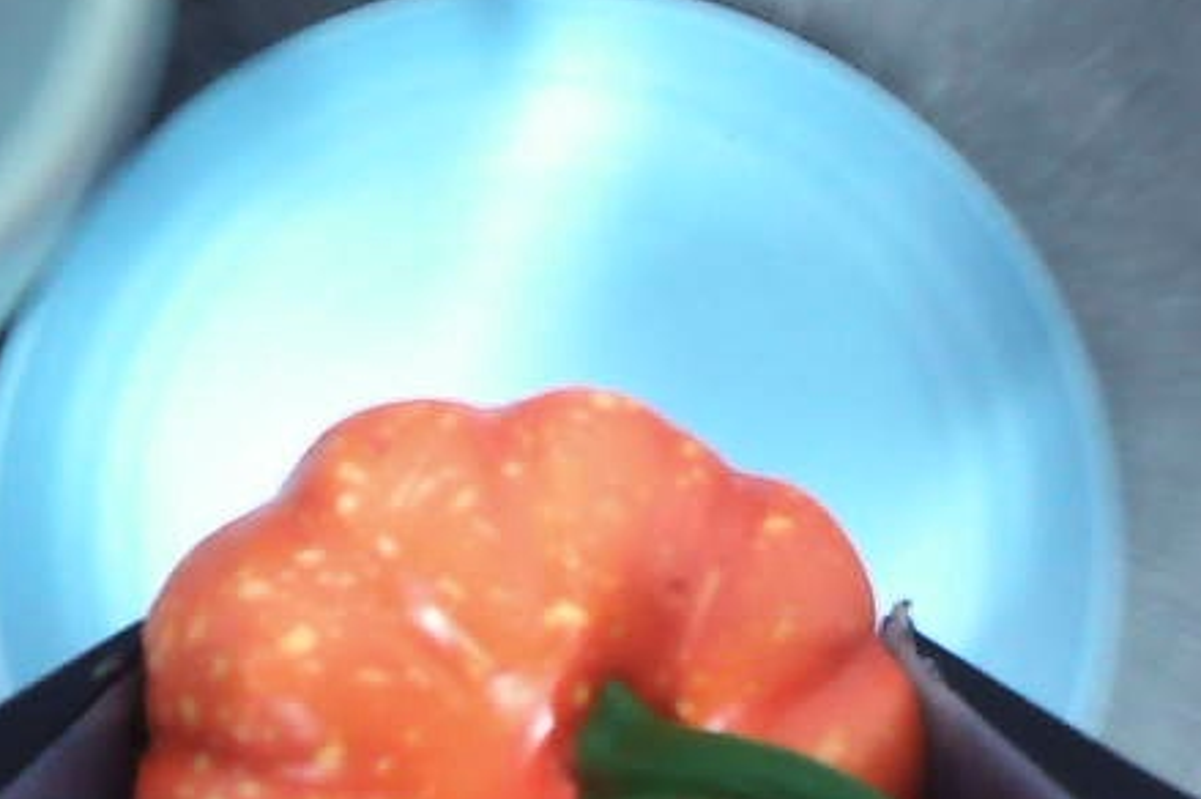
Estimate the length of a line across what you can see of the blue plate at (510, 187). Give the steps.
Actual span ≈ 19.4 cm
Opposite edges: (14, 335), (1083, 359)
Span in pixels = √((1083 - 14)² + (359 - 335)²) = 1069 px
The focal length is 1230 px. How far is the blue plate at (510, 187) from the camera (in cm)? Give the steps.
Distance = focal length × actual span / span in pixels = 1230 × 19.4 / 1069 = 22.3 cm
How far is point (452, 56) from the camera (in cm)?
23.1
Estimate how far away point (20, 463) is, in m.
0.229
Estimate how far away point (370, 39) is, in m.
0.225
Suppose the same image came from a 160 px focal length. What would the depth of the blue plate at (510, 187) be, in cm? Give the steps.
Distance = focal length × actual span / span in pixels = 160 × 19.4 / 1069 = 2.9 cm
